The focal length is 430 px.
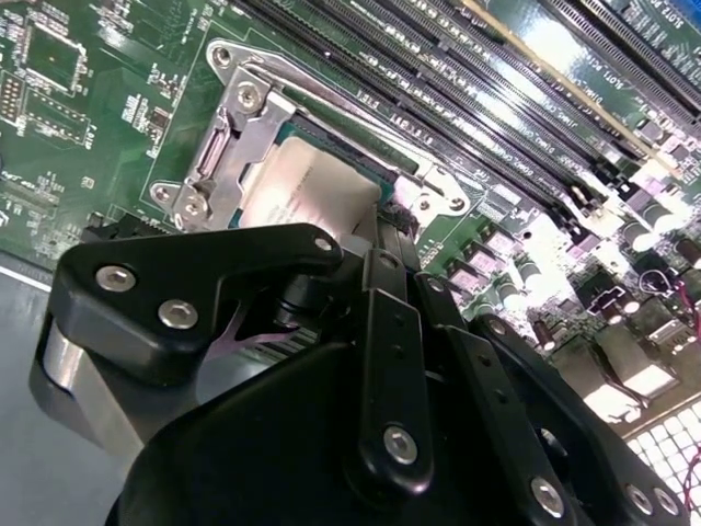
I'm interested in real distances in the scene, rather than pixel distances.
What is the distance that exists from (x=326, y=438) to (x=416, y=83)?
4.30 inches

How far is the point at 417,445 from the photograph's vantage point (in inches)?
2.57

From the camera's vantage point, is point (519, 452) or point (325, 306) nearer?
point (519, 452)

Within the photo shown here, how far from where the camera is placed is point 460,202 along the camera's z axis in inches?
6.35

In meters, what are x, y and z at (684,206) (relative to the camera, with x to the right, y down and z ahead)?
(0.125, -0.020, 0.160)

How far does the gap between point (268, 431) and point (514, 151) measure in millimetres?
123

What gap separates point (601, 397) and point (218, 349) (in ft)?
0.53

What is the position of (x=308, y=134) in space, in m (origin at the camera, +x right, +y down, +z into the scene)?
(-0.013, -0.041, 0.142)

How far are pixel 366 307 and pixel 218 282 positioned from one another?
0.102ft

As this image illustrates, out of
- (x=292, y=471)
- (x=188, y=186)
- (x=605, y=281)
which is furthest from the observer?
(x=605, y=281)

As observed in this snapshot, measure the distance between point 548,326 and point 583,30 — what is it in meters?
0.12

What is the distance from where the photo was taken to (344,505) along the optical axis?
60 millimetres

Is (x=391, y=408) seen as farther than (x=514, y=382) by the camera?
No

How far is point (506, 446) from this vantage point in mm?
71

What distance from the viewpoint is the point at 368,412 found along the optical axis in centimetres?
6.6

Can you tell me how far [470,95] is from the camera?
0.14 metres

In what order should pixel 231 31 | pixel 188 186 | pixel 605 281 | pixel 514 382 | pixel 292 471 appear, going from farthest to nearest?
pixel 605 281 → pixel 188 186 → pixel 231 31 → pixel 514 382 → pixel 292 471

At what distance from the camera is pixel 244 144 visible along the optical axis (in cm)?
14.3

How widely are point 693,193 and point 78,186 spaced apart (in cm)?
22.8

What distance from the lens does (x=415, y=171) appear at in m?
0.15

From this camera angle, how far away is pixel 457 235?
0.17 m

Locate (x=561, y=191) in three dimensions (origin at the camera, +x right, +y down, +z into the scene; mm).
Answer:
(75, -25, 153)
